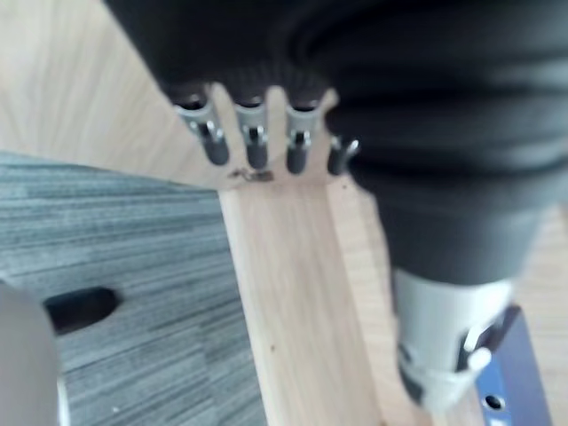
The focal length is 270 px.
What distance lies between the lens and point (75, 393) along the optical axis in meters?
0.458

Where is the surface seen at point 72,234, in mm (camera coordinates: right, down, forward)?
(-405, 28, 497)

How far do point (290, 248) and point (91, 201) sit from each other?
0.457 meters

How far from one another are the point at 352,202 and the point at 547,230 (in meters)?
0.429

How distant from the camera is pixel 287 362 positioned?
667mm

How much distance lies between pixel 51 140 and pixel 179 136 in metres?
0.187

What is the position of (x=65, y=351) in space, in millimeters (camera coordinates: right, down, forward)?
(-391, 228, 461)

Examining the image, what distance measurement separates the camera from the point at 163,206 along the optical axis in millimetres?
608

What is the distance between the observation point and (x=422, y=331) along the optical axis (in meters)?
0.068

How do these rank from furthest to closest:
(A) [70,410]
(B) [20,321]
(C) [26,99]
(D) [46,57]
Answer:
(A) [70,410], (C) [26,99], (D) [46,57], (B) [20,321]

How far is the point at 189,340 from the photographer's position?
0.591 m

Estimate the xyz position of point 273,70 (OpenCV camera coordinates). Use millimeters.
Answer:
(-4, -35, 63)

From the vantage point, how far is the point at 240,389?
2.110ft

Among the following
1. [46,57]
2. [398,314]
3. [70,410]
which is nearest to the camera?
[398,314]

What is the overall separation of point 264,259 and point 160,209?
268 mm

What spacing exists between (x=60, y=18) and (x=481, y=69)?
1.022 ft

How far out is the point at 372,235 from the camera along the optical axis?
2.509 feet

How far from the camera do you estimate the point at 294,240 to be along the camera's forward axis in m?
0.752

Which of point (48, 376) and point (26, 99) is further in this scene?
point (26, 99)

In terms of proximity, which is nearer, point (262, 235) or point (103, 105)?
point (103, 105)

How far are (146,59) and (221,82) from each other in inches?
0.75

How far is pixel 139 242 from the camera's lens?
565 mm

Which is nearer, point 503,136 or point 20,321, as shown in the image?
point 503,136
